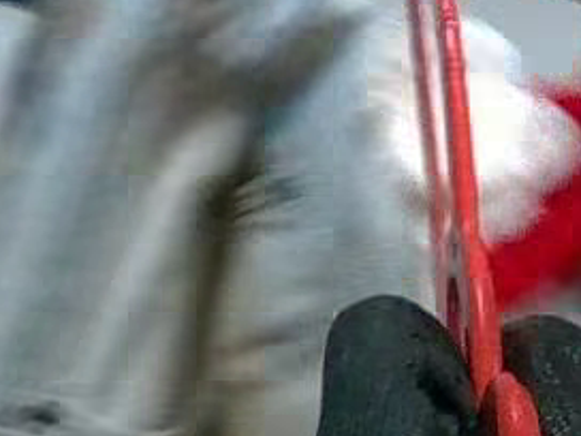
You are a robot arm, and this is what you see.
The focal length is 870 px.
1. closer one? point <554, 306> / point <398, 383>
point <398, 383>
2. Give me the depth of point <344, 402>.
approx. 7.3cm
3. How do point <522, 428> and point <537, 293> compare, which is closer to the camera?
point <522, 428>
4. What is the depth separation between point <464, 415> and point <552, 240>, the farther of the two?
approx. 32.4cm
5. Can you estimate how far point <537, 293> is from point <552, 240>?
approx. 2.8cm
